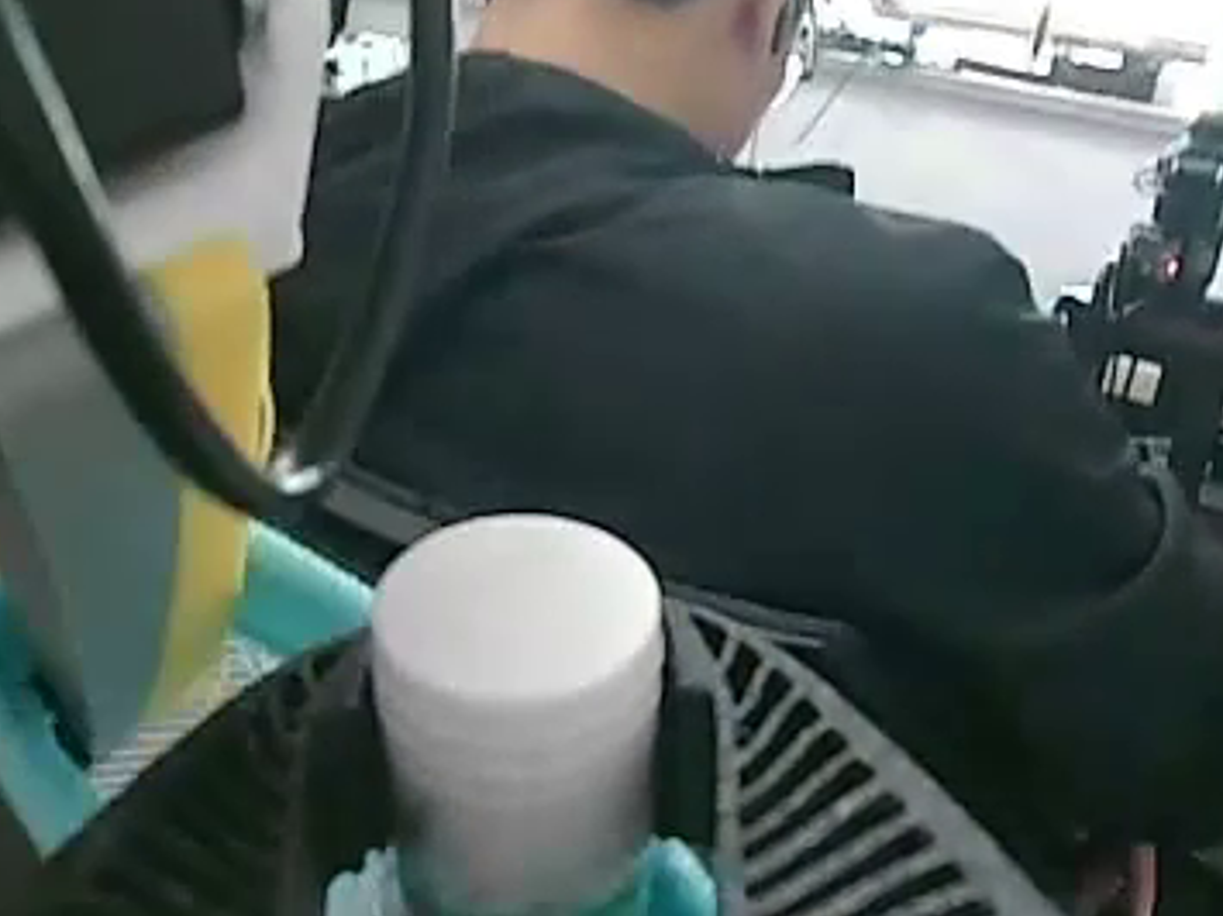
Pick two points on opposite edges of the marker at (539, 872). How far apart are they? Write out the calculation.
Actual size ≈ 2.0 cm
Edges: (401, 872), (645, 872)
Size in the image = 645 − 401 = 244 px
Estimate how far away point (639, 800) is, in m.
0.123
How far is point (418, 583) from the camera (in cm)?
12.2
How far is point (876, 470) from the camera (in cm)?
60.6
